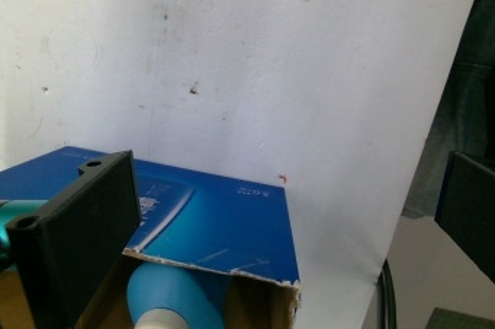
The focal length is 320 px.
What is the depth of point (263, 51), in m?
0.32
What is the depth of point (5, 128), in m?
0.34
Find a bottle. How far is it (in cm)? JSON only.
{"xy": [174, 294], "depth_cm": 19.4}
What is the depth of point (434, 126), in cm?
42.8
